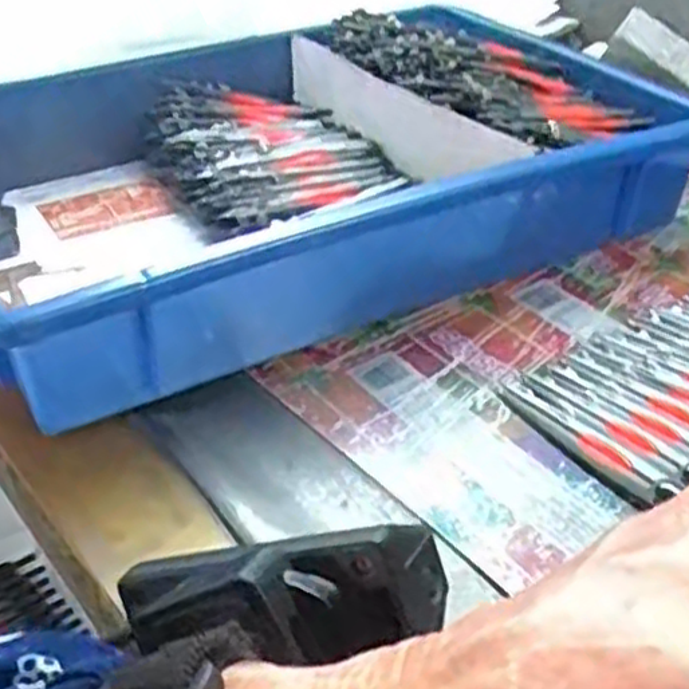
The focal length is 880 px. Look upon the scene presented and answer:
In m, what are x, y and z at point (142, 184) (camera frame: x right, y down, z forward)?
(-0.132, -0.105, 0.575)

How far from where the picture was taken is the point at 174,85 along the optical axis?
0.578m

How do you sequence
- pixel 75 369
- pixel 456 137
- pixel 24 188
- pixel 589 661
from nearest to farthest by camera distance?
pixel 589 661
pixel 75 369
pixel 456 137
pixel 24 188

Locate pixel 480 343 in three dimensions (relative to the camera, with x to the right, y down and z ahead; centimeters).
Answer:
(7.0, 0.0, 45.6)

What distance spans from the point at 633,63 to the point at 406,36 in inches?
8.41

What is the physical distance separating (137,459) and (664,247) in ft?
1.082

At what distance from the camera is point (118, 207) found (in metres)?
0.563

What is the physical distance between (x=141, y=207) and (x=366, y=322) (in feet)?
0.637

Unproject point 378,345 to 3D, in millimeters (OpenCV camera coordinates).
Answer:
(17, 0, 451)

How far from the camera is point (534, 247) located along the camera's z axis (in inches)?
19.31

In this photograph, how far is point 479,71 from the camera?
0.516 meters

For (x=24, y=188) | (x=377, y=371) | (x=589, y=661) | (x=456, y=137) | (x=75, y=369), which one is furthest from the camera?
(x=24, y=188)

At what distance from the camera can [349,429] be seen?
403 millimetres

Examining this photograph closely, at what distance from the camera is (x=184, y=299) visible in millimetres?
371

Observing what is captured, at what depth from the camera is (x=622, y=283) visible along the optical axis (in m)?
0.500

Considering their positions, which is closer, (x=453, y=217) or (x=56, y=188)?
(x=453, y=217)

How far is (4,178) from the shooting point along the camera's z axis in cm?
56.4

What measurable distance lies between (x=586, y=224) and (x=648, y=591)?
410 mm

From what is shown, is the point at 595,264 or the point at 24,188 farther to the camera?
the point at 24,188

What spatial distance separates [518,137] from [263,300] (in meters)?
0.186

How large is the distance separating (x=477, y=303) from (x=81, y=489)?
0.748ft

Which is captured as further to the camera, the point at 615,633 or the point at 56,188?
the point at 56,188

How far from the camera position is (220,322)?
0.392 meters
